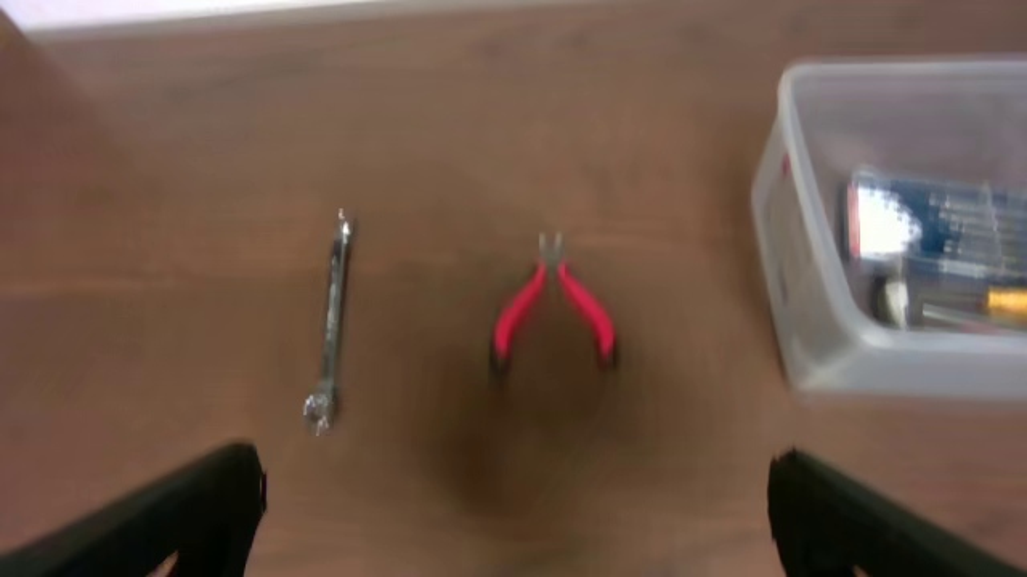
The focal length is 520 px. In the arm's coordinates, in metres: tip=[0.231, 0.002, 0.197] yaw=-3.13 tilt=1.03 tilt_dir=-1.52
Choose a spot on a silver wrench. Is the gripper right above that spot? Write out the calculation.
Silver wrench: at (323, 401)
Spot straight below the gripper: (536, 568)
Error right in the picture ≈ -0.129 m
Error up in the picture ≈ 0.092 m
Picture right, in the arm's axes = (cos(yaw), sin(yaw)) = (cos(-3.13), sin(-3.13)) = (-1.000, -0.012)
Picture up, in the arm's axes = (-sin(yaw), cos(yaw)) = (0.012, -1.000)
Move = error right × picture right + error up × picture up = -0.129 × (-1.000, -0.012) + 0.092 × (0.012, -1.000) = (0.130, -0.090) m
Target = tip + move = (0.231, 0.002) + (0.130, -0.090) = (0.361, -0.088) m
Length of the move = √(0.130² + (-0.090)²) = 0.158 m
Lined up (within 0.02 m)? 0.158 ≥ 0.02, so no
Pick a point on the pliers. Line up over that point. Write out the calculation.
Pliers: at (551, 265)
Spot straight below the gripper: (536, 568)
Error right in the picture ≈ 0.013 m
Error up in the picture ≈ 0.190 m
Picture right, in the arm's axes = (cos(yaw), sin(yaw)) = (cos(-3.13), sin(-3.13)) = (-1.000, -0.012)
Picture up, in the arm's axes = (-sin(yaw), cos(yaw)) = (0.012, -1.000)
Move = error right × picture right + error up × picture up = 0.013 × (-1.000, -0.012) + 0.190 × (0.012, -1.000) = (-0.011, -0.190) m
Target = tip + move = (0.231, 0.002) + (-0.011, -0.190) = (0.220, -0.188) m
Length of the move = √((-0.011)² + (-0.190)²) = 0.190 m
Lined up already (within 0.02 m)? 0.190 ≥ 0.02, so no
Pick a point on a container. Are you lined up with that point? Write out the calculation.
Container: at (918, 117)
Spot straight below the gripper: (536, 568)
Error right in the picture ≈ 0.252 m
Error up in the picture ≈ 0.252 m
Picture right, in the arm's axes = (cos(yaw), sin(yaw)) = (cos(-3.13), sin(-3.13)) = (-1.000, -0.012)
Picture up, in the arm's axes = (-sin(yaw), cos(yaw)) = (0.012, -1.000)
Move = error right × picture right + error up × picture up = 0.252 × (-1.000, -0.012) + 0.252 × (0.012, -1.000) = (-0.249, -0.255) m
Target = tip + move = (0.231, 0.002) + (-0.249, -0.255) = (-0.018, -0.253) m
Length of the move = √((-0.249)² + (-0.255)²) = 0.356 m
Lined up (within 0.02 m)? 0.356 ≥ 0.02, so no
